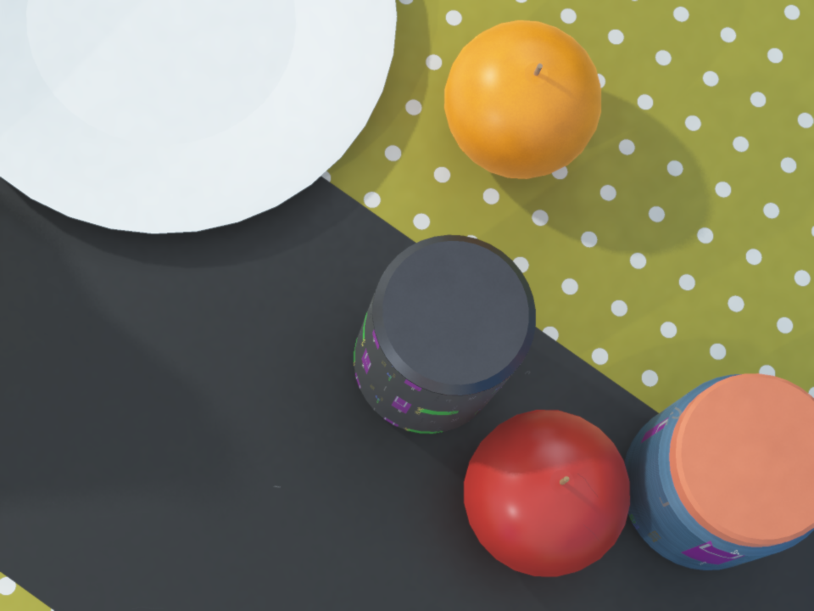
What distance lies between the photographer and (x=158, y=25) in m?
0.901

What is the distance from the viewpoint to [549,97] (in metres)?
0.843

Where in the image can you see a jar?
[726, 473]

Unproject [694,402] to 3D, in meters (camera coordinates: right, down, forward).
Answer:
(0.131, 0.044, 0.788)

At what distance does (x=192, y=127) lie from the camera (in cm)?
89.0

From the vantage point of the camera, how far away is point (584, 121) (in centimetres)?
85.6

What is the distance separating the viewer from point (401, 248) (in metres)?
0.892

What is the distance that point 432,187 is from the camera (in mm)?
902

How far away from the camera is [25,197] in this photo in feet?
2.873

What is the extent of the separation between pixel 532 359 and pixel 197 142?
0.670 feet

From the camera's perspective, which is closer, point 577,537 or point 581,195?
point 577,537

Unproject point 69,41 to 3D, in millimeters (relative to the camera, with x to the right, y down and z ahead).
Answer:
(-174, -136, 894)

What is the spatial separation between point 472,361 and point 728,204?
220 mm

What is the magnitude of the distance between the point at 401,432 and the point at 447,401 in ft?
0.298

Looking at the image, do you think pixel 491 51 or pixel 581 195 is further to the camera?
pixel 581 195

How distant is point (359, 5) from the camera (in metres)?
0.905

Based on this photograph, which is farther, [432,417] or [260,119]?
[260,119]

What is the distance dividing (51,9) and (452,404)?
0.305 metres
